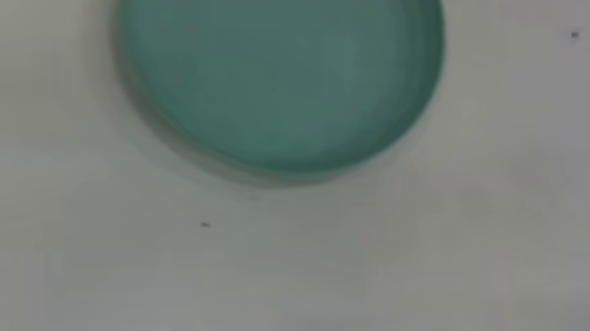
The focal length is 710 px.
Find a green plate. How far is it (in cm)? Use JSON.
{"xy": [294, 62], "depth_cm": 43.6}
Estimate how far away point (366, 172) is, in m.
0.440
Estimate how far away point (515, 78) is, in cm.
47.0
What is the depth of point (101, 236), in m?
0.403
